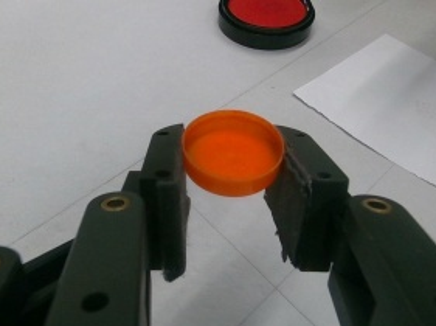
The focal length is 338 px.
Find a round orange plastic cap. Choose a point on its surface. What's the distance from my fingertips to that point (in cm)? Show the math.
Where the fingertips would meet: pixel (219, 171), depth ≈ 10.8 cm
Round orange plastic cap: pixel (233, 152), depth ≈ 8.6 cm
Ahead = object depth - fingertip depth = 8.6 - 10.8 = -2.2 cm
Right of the fingertips ≈ 0.3 cm
Down from the fingertips ≈ -0.4 cm
Total distance = √(ahead² + right² + down²) = √((-2.2)² + 0.3² + (-0.4)²) = 2.3 cm
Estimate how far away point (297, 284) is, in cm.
14.3
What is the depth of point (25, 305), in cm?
6.1
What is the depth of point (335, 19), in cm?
25.6
